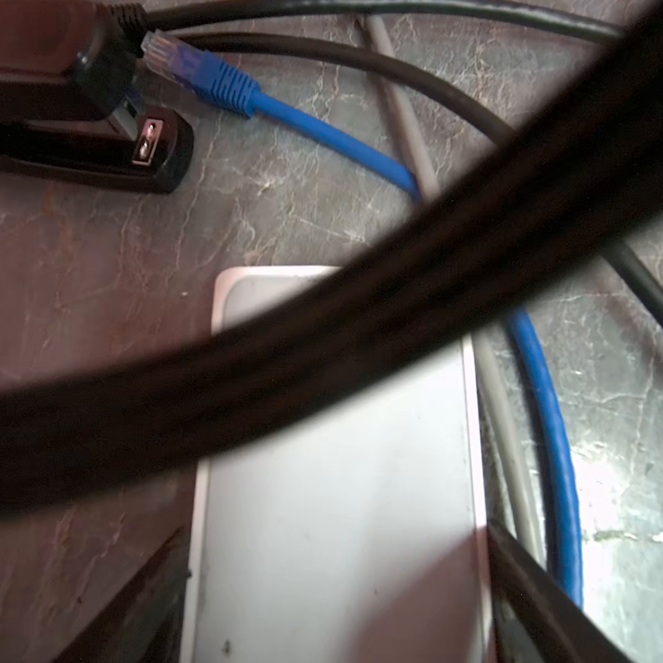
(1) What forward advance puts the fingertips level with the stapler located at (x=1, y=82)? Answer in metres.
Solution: That'd be 0.057 m.
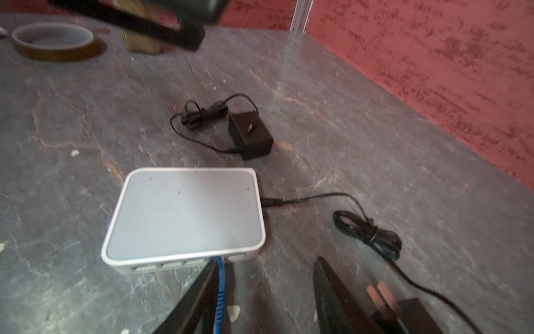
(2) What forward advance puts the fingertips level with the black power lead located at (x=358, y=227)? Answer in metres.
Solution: That'd be 0.069 m.
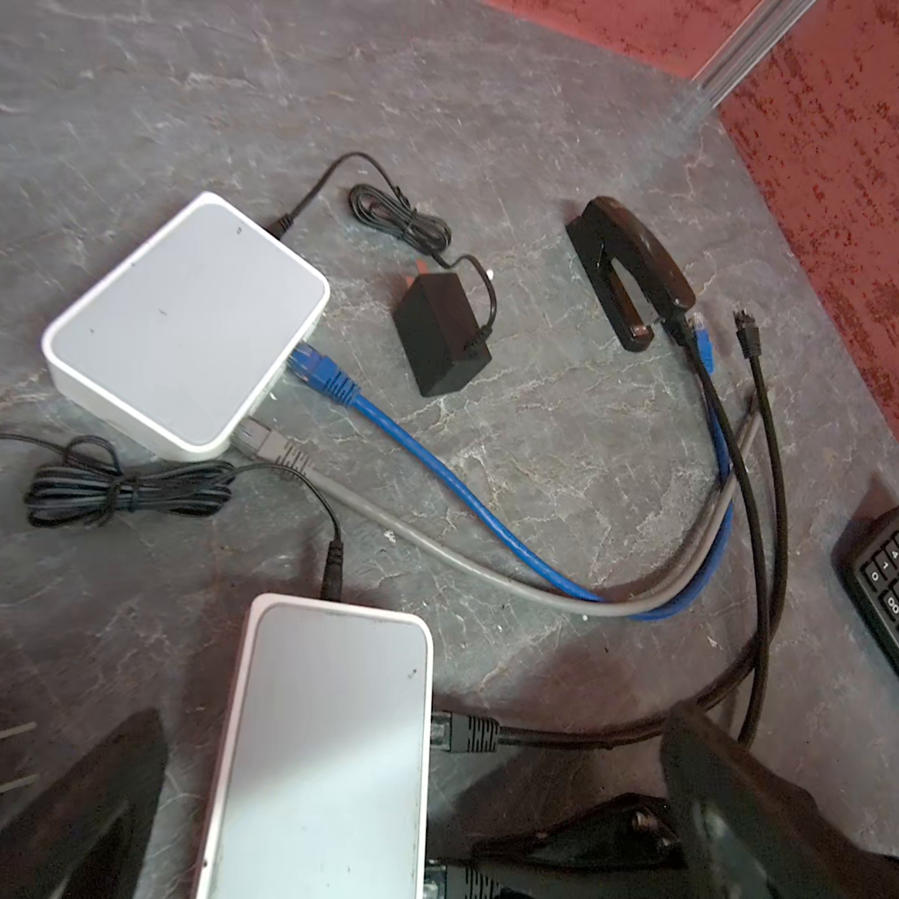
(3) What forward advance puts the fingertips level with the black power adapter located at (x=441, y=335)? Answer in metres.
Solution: That'd be 0.178 m.
